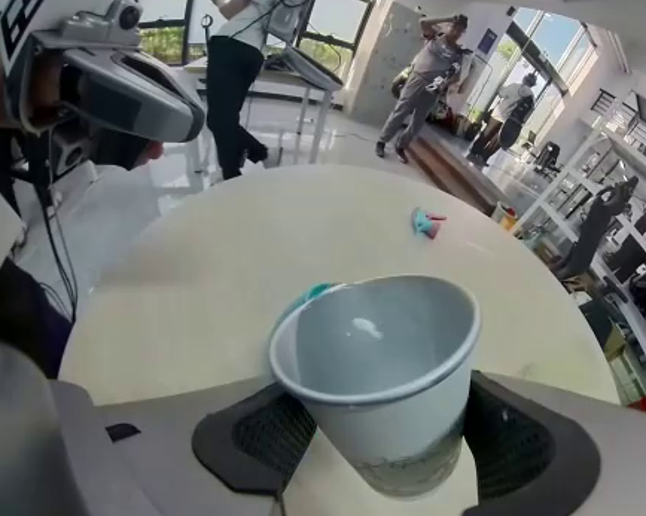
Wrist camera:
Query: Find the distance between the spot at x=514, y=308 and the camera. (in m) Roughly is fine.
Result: 0.31m
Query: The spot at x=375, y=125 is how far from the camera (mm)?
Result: 3386mm
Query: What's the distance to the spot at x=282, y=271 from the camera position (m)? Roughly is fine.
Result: 0.30m
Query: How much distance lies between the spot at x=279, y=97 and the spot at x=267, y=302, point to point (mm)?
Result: 4174mm
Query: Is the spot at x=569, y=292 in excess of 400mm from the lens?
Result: yes
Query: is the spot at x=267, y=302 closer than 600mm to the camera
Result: yes
